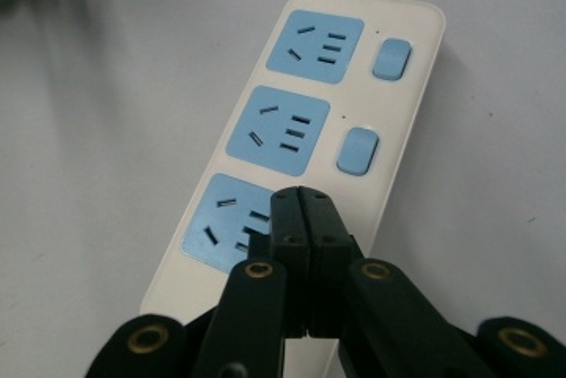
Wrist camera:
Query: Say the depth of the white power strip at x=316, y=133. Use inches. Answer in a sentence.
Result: Its depth is about 5.2 inches.
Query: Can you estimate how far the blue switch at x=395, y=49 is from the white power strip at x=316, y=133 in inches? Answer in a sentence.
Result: They're about 1.8 inches apart.
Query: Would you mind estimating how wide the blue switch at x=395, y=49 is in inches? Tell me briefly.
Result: About 0.5 inches.
